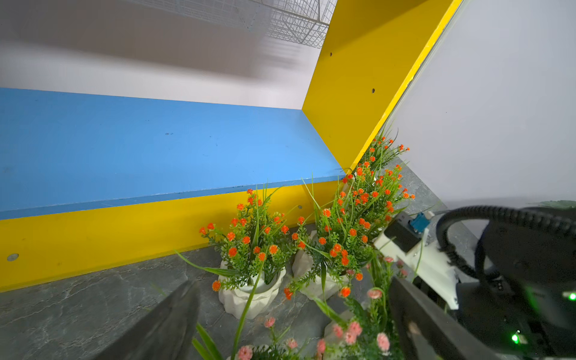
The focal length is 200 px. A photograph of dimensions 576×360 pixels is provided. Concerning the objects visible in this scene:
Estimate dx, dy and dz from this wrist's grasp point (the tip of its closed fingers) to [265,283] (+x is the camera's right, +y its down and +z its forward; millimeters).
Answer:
(-33, 85, 181)

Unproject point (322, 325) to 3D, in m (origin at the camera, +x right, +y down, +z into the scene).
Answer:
(0.052, 0.221, 0.321)

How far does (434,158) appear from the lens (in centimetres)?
72.1

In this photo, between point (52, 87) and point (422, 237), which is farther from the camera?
point (52, 87)

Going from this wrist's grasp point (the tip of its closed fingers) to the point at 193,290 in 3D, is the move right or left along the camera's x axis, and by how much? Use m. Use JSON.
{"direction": "left", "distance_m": 0.047}

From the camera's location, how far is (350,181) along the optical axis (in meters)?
0.351

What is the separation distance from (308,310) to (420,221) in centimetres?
22.5

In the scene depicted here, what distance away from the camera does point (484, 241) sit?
0.476 feet

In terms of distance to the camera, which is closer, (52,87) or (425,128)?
(52,87)

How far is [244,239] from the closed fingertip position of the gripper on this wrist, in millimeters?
130

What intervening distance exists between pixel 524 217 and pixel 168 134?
1.252ft

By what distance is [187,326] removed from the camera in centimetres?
9.2

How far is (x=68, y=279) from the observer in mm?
269

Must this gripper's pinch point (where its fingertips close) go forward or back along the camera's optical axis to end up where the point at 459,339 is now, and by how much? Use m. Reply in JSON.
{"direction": "back", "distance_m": 0.042}

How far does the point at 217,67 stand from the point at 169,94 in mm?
136

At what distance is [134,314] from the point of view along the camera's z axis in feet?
0.871

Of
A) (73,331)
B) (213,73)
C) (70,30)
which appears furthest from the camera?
(213,73)

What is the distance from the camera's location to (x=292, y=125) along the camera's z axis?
41.5cm

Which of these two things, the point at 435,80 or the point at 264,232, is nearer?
the point at 264,232

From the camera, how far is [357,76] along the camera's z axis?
0.321 meters

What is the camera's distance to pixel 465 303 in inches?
7.30

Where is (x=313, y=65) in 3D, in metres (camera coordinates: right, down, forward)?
(0.073, -0.319, 0.615)

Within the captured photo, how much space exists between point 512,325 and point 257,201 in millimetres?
240

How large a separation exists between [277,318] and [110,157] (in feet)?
1.013

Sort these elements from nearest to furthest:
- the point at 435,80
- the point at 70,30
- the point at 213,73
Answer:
1. the point at 70,30
2. the point at 213,73
3. the point at 435,80

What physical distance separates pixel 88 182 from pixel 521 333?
418 mm

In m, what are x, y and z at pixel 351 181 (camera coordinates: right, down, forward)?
(0.107, 0.006, 0.348)
